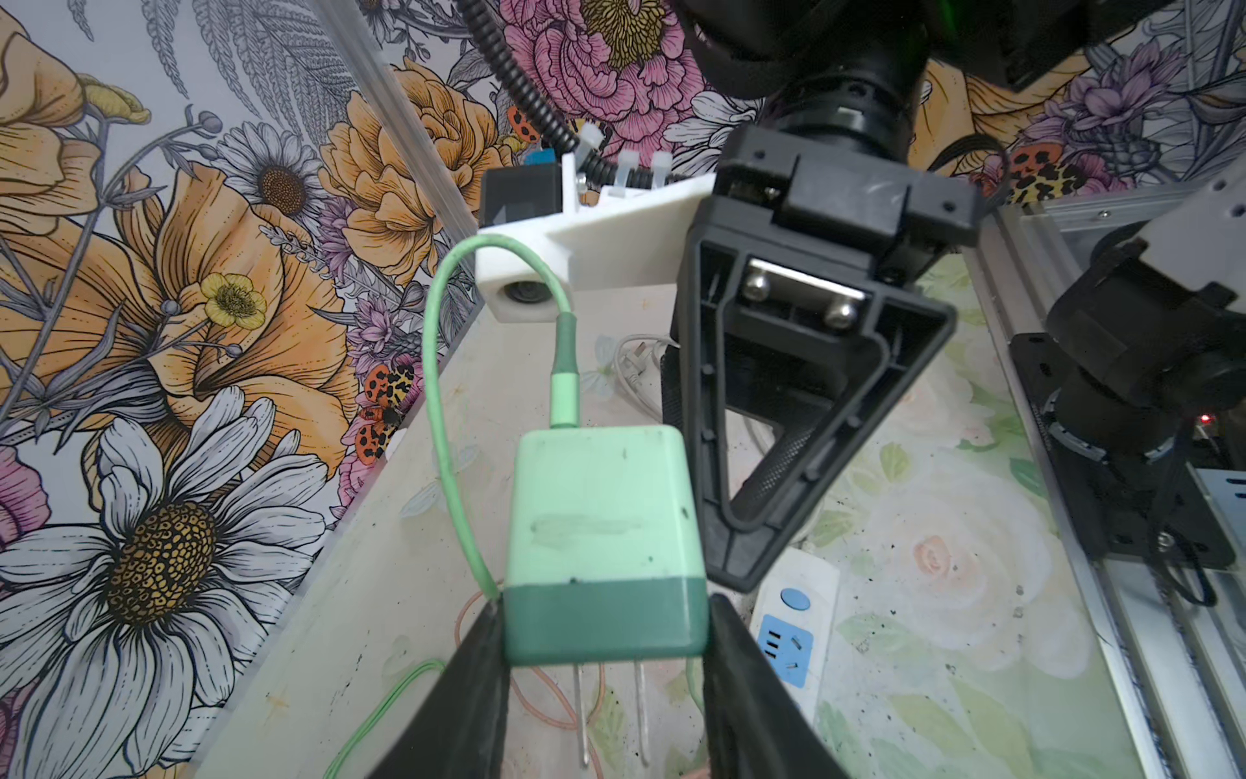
Which direction, left or right from the camera's perspective, does the white power strip travel if someone pushes it directly toward the plug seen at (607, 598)? -> Left
Suppose the plug and the white power strip trade spots. Would the plug then be the one farther right in the image? -> Yes
